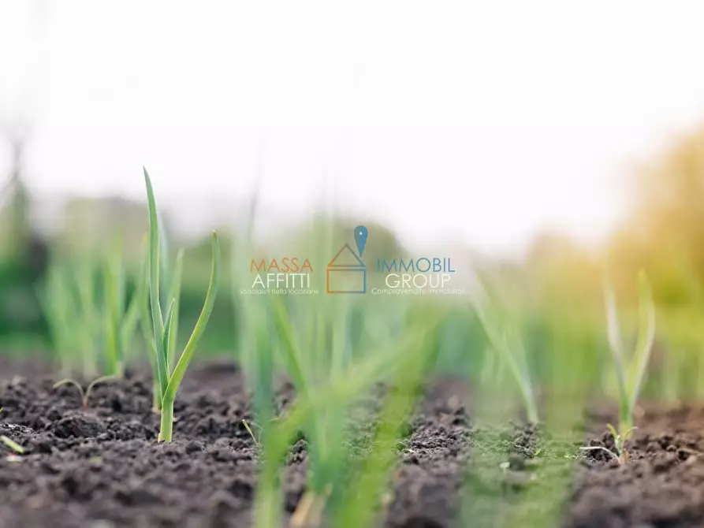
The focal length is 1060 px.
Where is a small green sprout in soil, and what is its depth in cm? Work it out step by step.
Pixel: (170, 320)
Edges: (144, 169), (170, 440)
Size in pixels = √((170 - 144)² + (440 - 169)²) = 272 px
Real size ≈ 15.5 cm
Distance from the camera = focal length · real size / size in pixels = 1060 · 15.5 / 272 = 60.4 cm
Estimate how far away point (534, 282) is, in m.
0.891
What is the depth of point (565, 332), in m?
0.759
